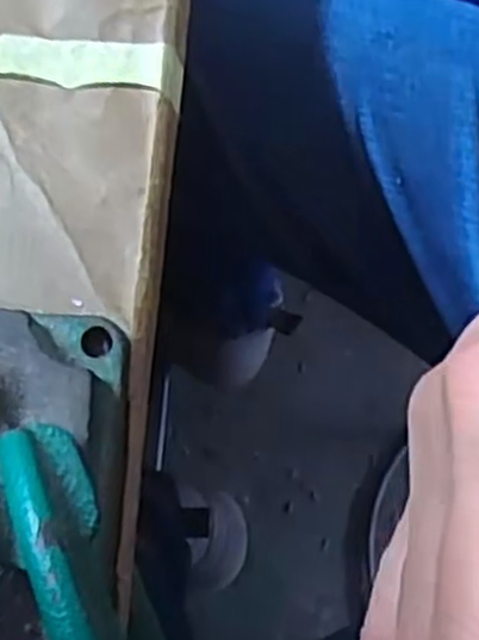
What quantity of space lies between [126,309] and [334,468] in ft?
2.336

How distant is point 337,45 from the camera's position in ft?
1.173

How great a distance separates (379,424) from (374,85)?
24.37 inches

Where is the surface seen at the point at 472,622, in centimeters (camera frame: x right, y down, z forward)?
(3.3, 4.3, 13.4)

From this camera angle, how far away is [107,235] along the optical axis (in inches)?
10.41

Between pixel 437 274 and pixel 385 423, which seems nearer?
pixel 437 274

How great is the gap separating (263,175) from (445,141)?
7.7cm

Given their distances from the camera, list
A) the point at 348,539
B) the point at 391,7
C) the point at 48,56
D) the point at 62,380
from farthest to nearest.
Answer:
1. the point at 348,539
2. the point at 391,7
3. the point at 48,56
4. the point at 62,380

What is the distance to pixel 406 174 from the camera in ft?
1.216

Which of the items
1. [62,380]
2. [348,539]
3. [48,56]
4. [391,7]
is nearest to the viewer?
[62,380]

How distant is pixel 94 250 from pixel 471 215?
0.183 m

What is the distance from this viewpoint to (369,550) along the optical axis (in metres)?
0.922

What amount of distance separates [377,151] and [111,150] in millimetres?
137

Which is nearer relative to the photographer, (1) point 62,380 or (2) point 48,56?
(1) point 62,380

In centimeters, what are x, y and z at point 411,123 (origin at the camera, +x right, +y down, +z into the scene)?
(6.9, -8.0, 36.6)

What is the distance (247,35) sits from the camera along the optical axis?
0.357m

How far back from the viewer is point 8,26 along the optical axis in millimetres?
279

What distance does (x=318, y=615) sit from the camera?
913mm

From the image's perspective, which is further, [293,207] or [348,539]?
[348,539]

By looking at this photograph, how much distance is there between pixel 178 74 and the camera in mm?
286

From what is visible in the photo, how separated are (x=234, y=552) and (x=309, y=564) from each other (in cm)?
26.3

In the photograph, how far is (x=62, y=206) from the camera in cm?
26.5

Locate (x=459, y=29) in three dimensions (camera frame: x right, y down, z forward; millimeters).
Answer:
(92, -122, 380)
